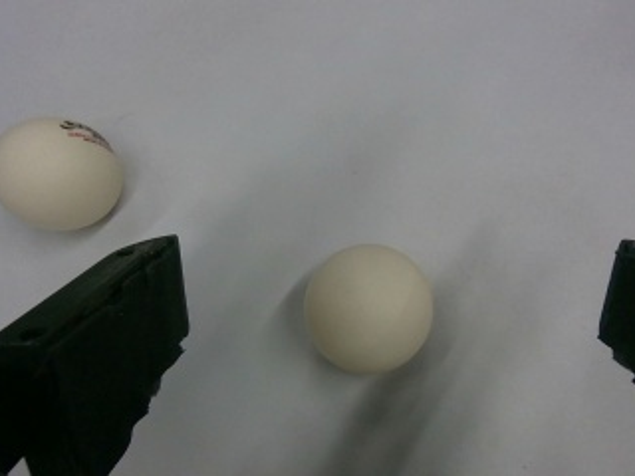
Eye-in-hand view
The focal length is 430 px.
In this image, the depth of the printed ball located at (54,173) is roughly 0.14 meters.
From where the picture was taken, point (322,413) is about 0.14 meters away.
The Euclidean distance from the plain ball located at (366,306) to point (356,68) measures 0.12 meters.
Looking through the camera, the plain ball located at (366,306) is about 0.12 meters away.
The actual distance between the printed ball located at (54,173) and point (187,90) is close to 0.07 meters.
Checking point (443,94) against point (227,393), the one with less depth is point (227,393).
The camera sees point (590,217) at a depth of 0.16 meters.
Measured from the camera, point (304,62) is 0.20 meters away.
